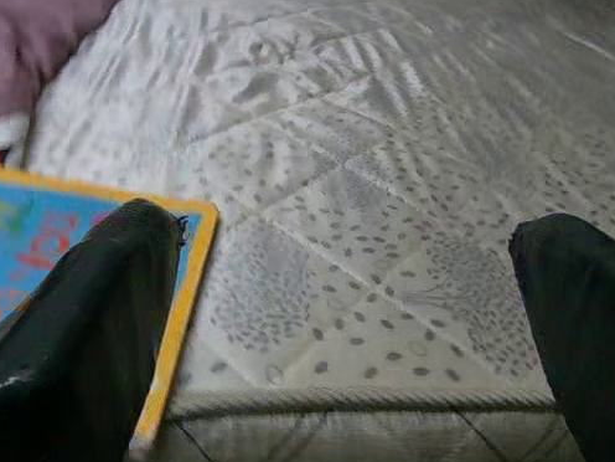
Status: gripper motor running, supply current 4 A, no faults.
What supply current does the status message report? The status message reports a supply current of 4 A.
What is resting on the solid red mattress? The mattress is whitish with a grey pattern, not red; a colorful book-like item rests on it.
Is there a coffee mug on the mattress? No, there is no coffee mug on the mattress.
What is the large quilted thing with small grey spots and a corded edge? A mattress.
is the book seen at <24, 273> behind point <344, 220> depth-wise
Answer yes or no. no
